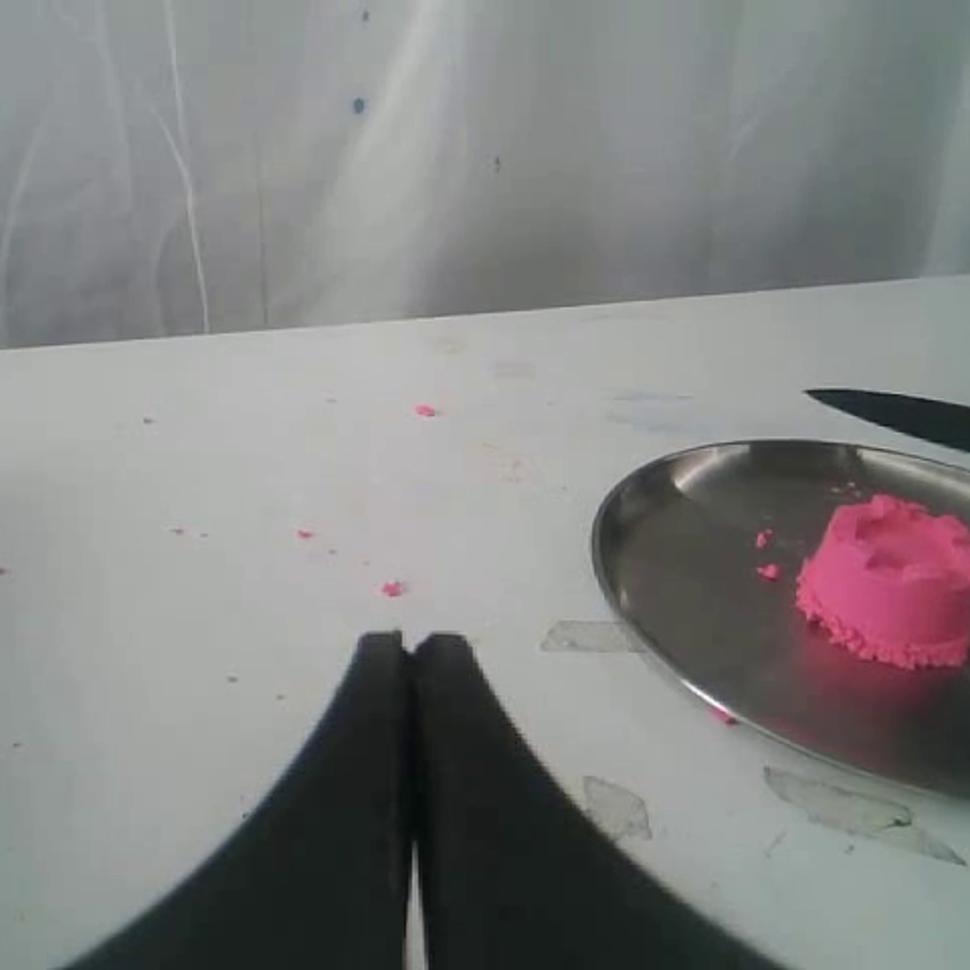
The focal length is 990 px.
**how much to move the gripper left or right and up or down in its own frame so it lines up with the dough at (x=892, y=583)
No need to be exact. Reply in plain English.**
The gripper should go 19 centimetres to the right and 12 centimetres down.

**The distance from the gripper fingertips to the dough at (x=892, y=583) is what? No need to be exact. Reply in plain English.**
33 centimetres from the fingertips.

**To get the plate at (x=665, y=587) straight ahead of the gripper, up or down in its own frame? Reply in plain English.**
It's down in the gripper's frame.

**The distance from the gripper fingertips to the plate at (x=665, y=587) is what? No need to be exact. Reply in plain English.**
33 centimetres from the fingertips.

